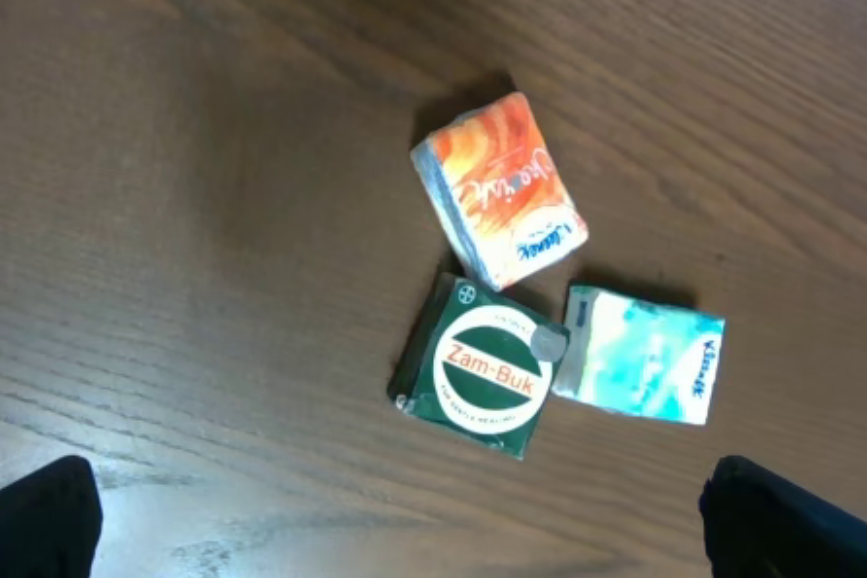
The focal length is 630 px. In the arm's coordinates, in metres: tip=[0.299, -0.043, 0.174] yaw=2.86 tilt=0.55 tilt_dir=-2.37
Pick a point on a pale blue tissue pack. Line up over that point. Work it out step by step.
Pale blue tissue pack: at (638, 368)
Going straight down, the gripper lands at: (267, 355)
Gap right in the picture ≈ 0.163 m
Gap up in the picture ≈ -0.006 m
Picture right, in the arm's axes = (cos(yaw), sin(yaw)) = (cos(2.86), sin(2.86)) = (-0.961, 0.278)
Picture up, in the arm's axes = (-sin(yaw), cos(yaw)) = (-0.278, -0.961)
Move = gap right × picture right + gap up × picture up = 0.163 × (-0.961, 0.278) + (-0.006) × (-0.278, -0.961) = (-0.155, 0.051) m
Target = tip + move = (0.299, -0.043) + (-0.155, 0.051) = (0.144, 0.008) m
Length of the move = √((-0.155)² + 0.051²) = 0.163 m
Lined up before the move (within 0.02 m)? 0.163 ≥ 0.02, so no
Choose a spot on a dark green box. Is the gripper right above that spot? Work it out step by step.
Dark green box: at (483, 355)
Going straight down, the gripper lands at: (267, 355)
Gap right in the picture ≈ 0.089 m
Gap up in the picture ≈ 0.002 m
Picture right, in the arm's axes = (cos(yaw), sin(yaw)) = (cos(2.86), sin(2.86)) = (-0.961, 0.278)
Picture up, in the arm's axes = (-sin(yaw), cos(yaw)) = (-0.278, -0.961)
Move = gap right × picture right + gap up × picture up = 0.089 × (-0.961, 0.278) + 0.002 × (-0.278, -0.961) = (-0.086, 0.023) m
Target = tip + move = (0.299, -0.043) + (-0.086, 0.023) = (0.213, -0.020) m
Length of the move = √((-0.086)² + 0.023²) = 0.089 m
Lined up (within 0.02 m)? 0.089 ≥ 0.02, so no
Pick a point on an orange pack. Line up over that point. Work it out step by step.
Orange pack: at (504, 209)
Going straight down, the gripper lands at: (267, 355)
Gap right in the picture ≈ 0.095 m
Gap up in the picture ≈ 0.064 m
Picture right, in the arm's axes = (cos(yaw), sin(yaw)) = (cos(2.86), sin(2.86)) = (-0.961, 0.278)
Picture up, in the arm's axes = (-sin(yaw), cos(yaw)) = (-0.278, -0.961)
Move = gap right × picture right + gap up × picture up = 0.095 × (-0.961, 0.278) + 0.064 × (-0.278, -0.961) = (-0.109, -0.035) m
Target = tip + move = (0.299, -0.043) + (-0.109, -0.035) = (0.190, -0.078) m
Length of the move = √((-0.109)² + (-0.035)²) = 0.114 m
Lined up before the move (within 0.02 m)? 0.114 ≥ 0.02, so no
